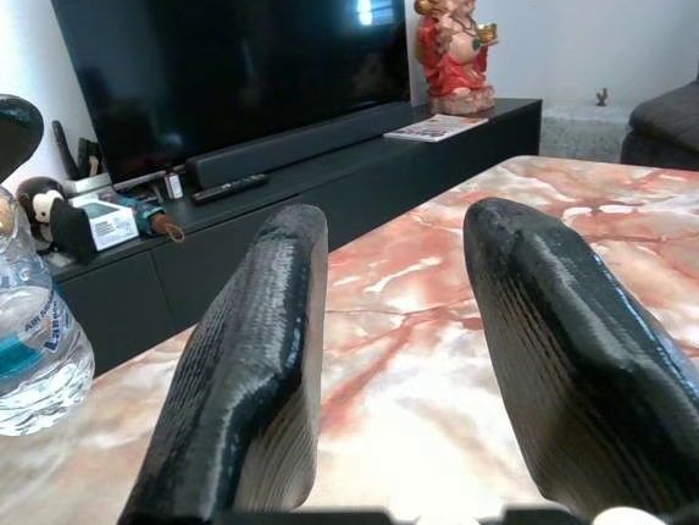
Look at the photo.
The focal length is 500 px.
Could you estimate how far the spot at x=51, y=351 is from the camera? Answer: 18.5 cm
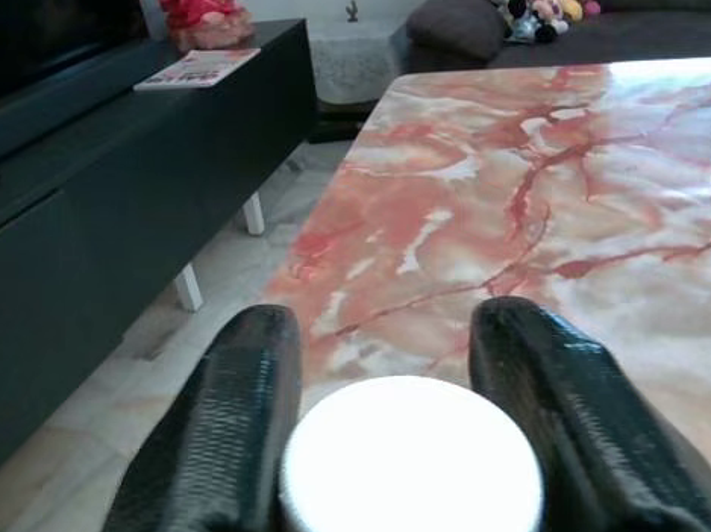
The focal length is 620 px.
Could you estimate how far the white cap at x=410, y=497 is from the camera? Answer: 6.2 cm
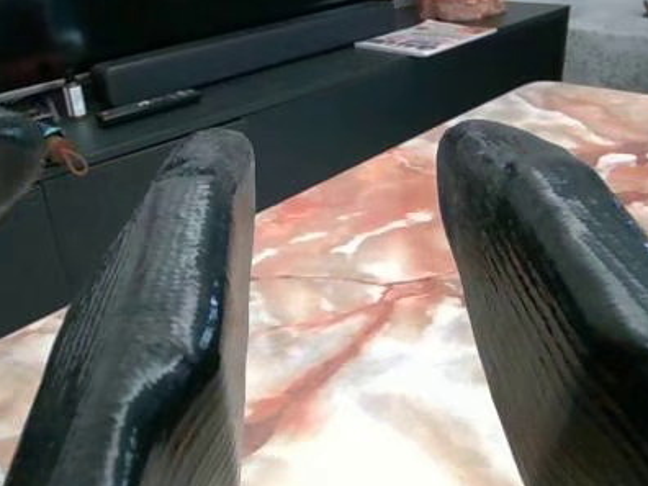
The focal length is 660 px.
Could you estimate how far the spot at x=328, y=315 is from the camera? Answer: 33.4 cm
